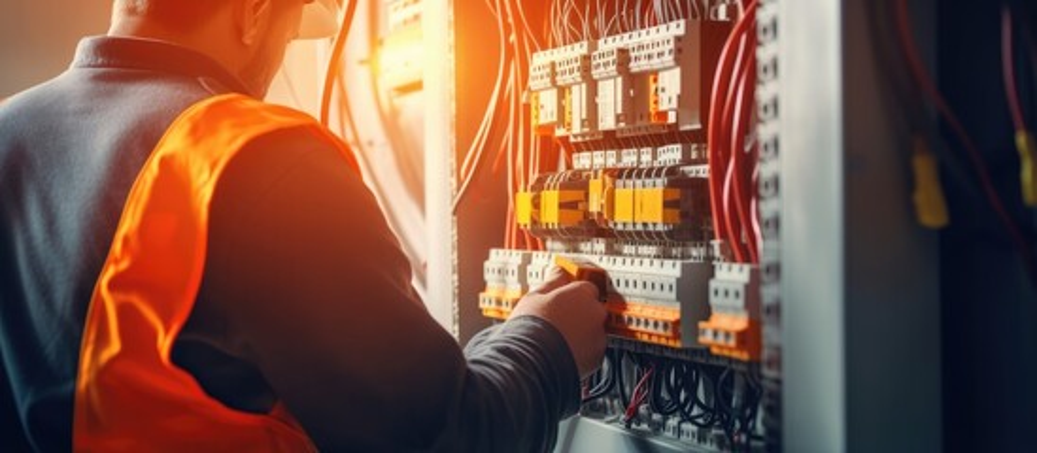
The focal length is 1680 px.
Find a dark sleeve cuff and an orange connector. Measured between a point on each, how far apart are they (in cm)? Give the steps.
Dark sleeve cuff: at (548, 355), depth ≈ 183.3 cm
Orange connector: at (731, 336), depth ≈ 174.9 cm
Gap in the image plane ≈ 19.1 cm
Depth gap = 183.3 - 174.9 = 8.4 cm
Straight-line distance = sqrt(gap in the image plane^2 + depth gap^2) = sqrt(19.1^2 + 8.4^2) = 20.9 cm
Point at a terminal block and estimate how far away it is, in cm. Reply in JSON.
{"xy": [626, 291], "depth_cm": 195.1}
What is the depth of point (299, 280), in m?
1.648
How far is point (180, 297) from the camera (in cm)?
165.0
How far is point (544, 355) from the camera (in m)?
1.831
